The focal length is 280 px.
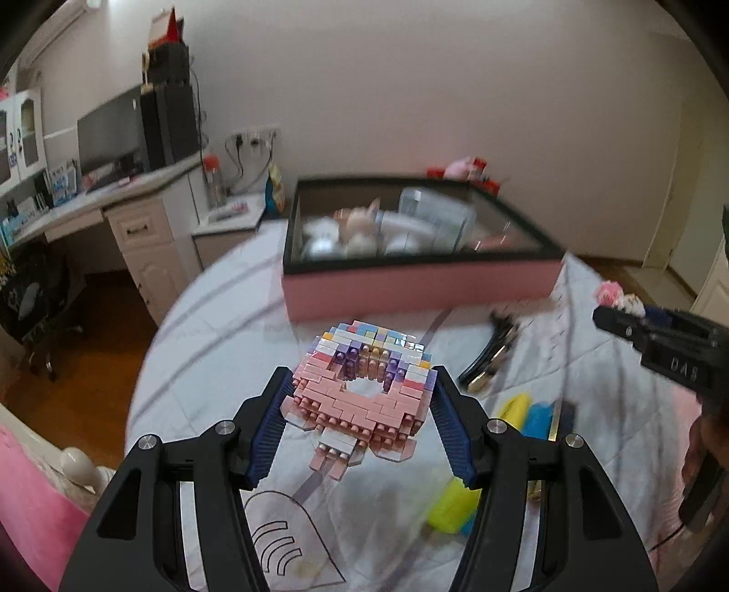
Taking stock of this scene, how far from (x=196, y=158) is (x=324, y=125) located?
0.611m

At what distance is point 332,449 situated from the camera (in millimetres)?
87

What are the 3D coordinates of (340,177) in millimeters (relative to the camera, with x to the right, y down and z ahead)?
(-25, -179, 383)

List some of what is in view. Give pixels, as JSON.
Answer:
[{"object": "monitor", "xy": [114, 132]}]

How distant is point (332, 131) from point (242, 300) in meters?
1.207

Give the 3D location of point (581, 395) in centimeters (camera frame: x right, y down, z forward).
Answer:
(18.1, 7.7, 16.4)

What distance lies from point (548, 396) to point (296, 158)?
53.98 inches

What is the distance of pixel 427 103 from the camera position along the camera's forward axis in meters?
1.090

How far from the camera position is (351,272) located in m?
0.212

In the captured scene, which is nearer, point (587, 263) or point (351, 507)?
point (351, 507)

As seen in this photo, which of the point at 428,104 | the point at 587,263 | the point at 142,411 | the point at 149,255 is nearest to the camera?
the point at 142,411

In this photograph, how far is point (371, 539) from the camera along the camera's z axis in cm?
10.4

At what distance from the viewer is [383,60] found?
940 millimetres

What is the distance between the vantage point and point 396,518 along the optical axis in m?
0.114

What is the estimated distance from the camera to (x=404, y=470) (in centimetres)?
13.7

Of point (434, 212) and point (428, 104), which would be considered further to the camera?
point (428, 104)

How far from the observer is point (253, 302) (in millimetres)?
247

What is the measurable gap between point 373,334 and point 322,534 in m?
0.109
